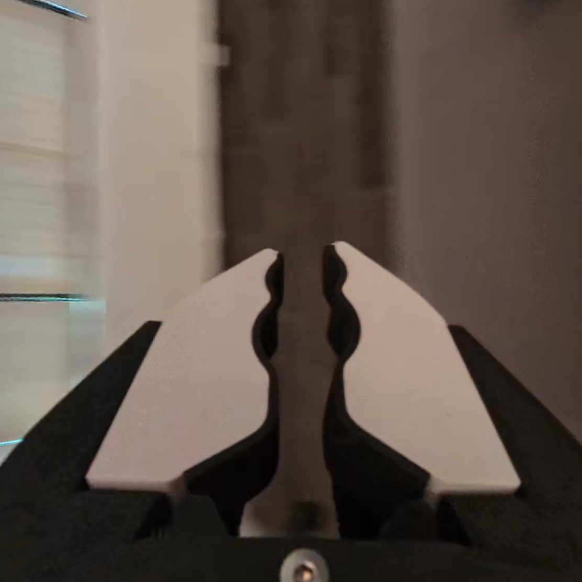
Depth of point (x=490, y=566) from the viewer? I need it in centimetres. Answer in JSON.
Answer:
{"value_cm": 5.0}
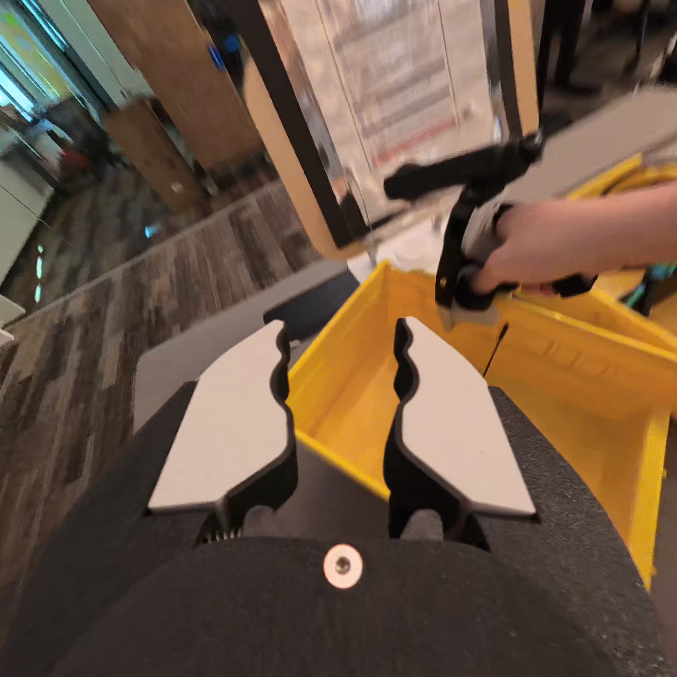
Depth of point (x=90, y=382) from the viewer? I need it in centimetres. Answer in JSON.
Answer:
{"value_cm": 189.3}
